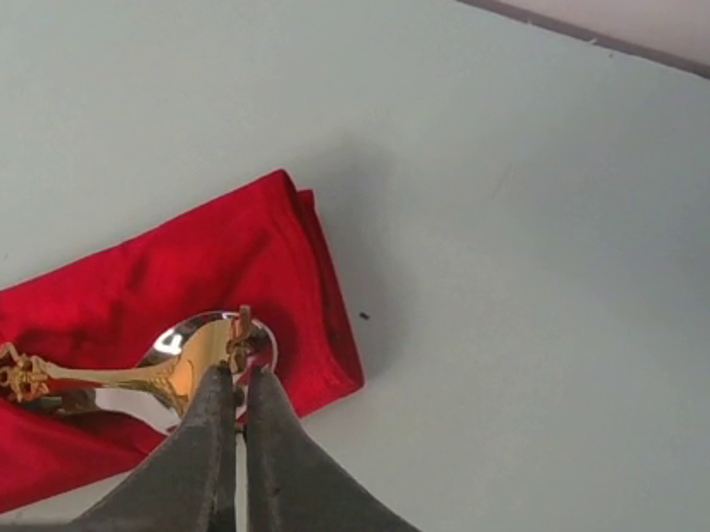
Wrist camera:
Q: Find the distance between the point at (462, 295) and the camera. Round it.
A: 26 cm.
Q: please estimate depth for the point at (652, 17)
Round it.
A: 26 cm.
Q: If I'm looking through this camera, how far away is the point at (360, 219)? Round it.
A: 27 cm.
